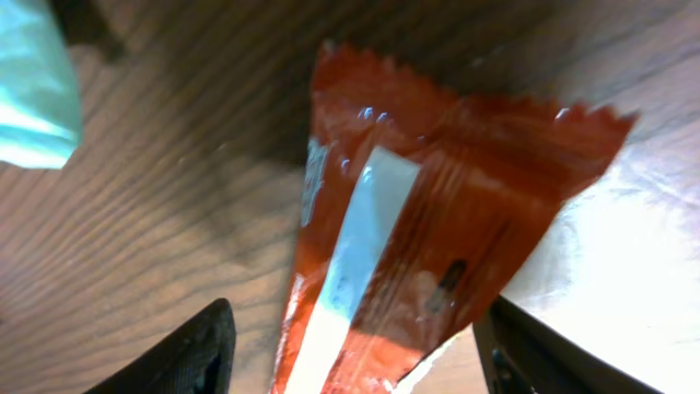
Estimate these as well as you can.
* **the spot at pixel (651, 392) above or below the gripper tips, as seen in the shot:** below
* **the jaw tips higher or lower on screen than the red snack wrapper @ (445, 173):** lower
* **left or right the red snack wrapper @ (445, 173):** right
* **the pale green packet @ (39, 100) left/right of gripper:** left
